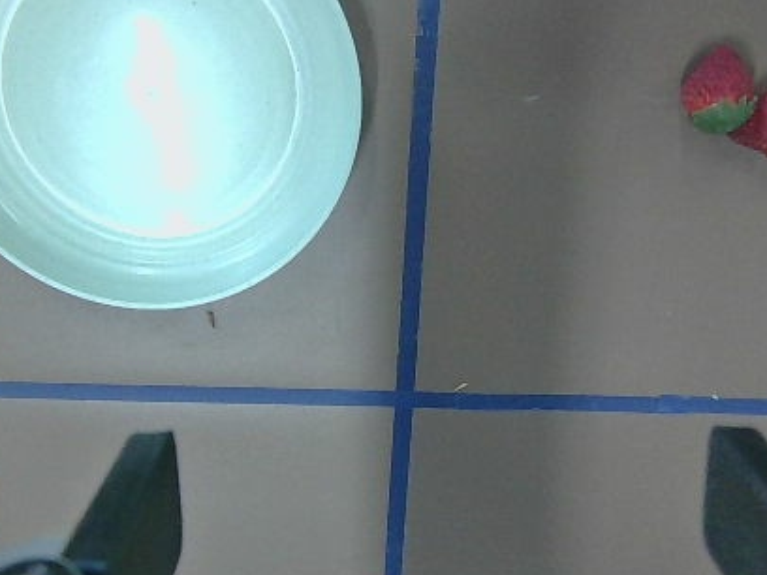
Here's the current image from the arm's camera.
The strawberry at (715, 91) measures 3.2cm across.
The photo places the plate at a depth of 39.8cm.
